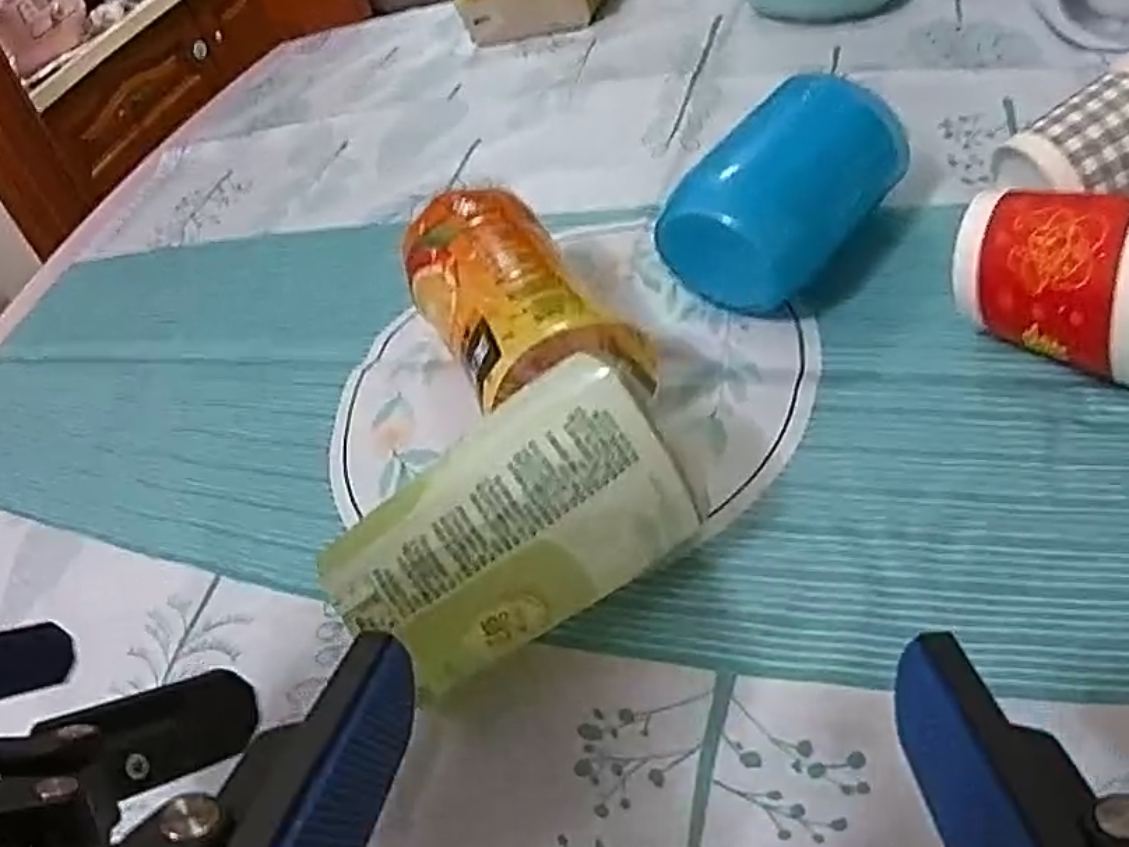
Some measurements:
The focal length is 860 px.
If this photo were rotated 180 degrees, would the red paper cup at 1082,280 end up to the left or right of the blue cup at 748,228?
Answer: left
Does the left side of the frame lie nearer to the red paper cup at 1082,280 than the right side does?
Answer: no
